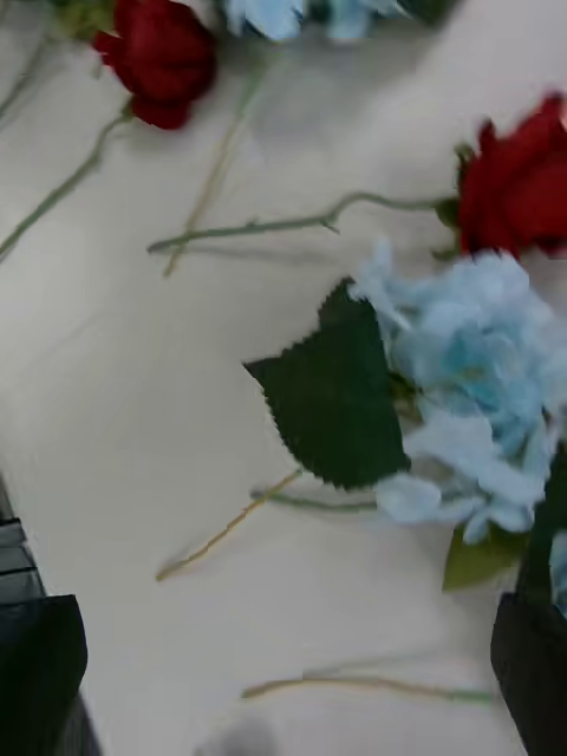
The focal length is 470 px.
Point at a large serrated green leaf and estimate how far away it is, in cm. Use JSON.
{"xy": [463, 565], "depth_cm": 26.3}
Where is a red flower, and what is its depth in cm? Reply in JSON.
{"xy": [164, 59], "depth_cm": 34.2}
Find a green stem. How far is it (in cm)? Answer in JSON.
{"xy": [331, 216], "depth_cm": 32.6}
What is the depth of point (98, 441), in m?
0.389
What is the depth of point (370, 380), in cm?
18.7
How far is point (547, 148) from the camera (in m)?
0.217
